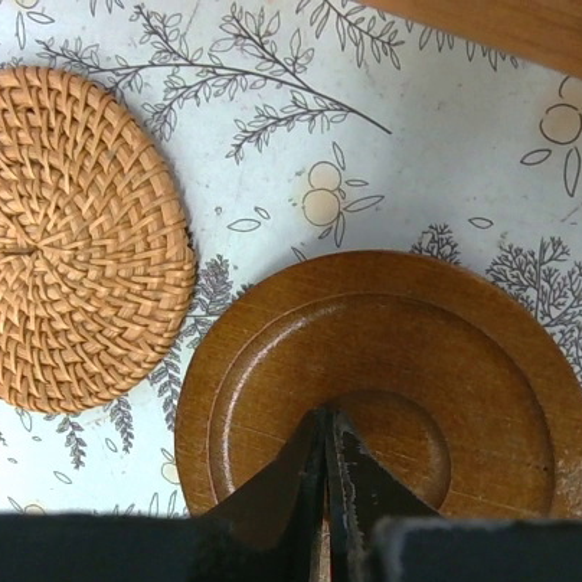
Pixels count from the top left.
> How far forward along the approach axis does the tan woven coaster at (46, 255) sit relative to the gripper's fingertips in cm? Round it.
Still 4 cm.
> So if I just push forward from here, do I pass within 3 cm of the tan woven coaster at (46, 255)? Yes or no?
No.
